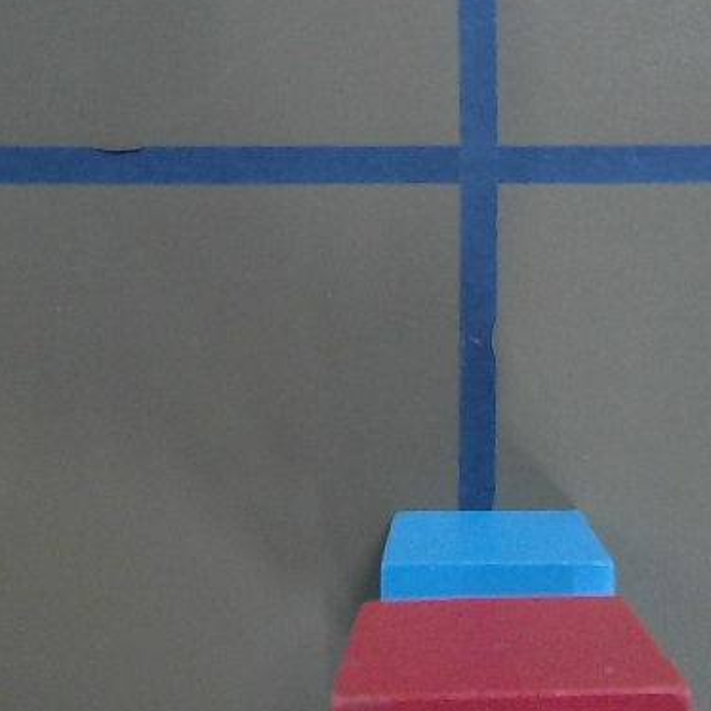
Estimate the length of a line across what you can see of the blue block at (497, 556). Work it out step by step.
True size ≈ 5.0 cm
Endpoints: (382, 556), (610, 556)
Size in pixels = 610 - 382 = 228 px
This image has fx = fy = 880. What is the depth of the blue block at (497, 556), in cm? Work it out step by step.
Distance = focal length * true size / size in pixels = 880 * 5.0 / 228 = 19.3 cm
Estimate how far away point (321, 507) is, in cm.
24.0
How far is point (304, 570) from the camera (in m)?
0.241
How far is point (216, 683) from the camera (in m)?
0.242
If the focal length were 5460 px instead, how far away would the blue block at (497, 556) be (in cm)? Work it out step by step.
Distance = focal length * true size / size in pixels = 5460 * 5.0 / 228 = 119.7 cm
